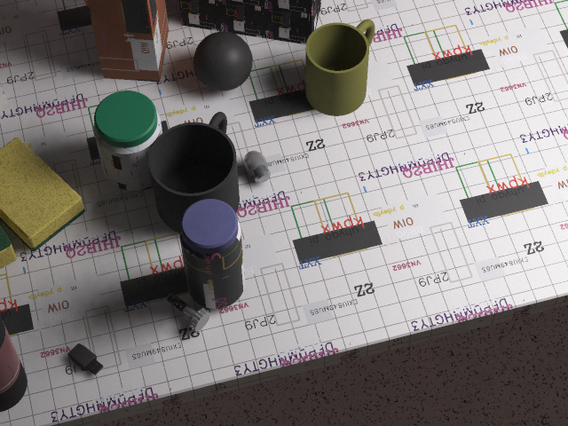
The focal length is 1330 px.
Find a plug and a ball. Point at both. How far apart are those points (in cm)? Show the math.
Plug: at (256, 166), depth ≈ 144.6 cm
Ball: at (223, 61), depth ≈ 146.8 cm
Gap across the image ≈ 12.2 cm
Depth gap = 146.8 − 144.6 = 2.2 cm
Straight-line distance = √(gap across the image² + depth gap²) = √(12.2² + 2.2²) = 12.4 cm
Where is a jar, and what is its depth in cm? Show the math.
Location: (126, 138)
Edges: (120, 91), (139, 189)
Size in pixels = √((139 − 120)² + (189 − 91)²) = 100 px
Physical size ≈ 11.3 cm
Distance from the camera = focal length × physical size ÷ size in pixels = 1330 × 11.3 ÷ 100 = 150.3 cm
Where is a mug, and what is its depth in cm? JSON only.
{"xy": [193, 168], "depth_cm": 146.3}
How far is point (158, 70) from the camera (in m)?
1.510
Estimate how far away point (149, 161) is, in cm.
137.5
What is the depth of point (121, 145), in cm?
137.6
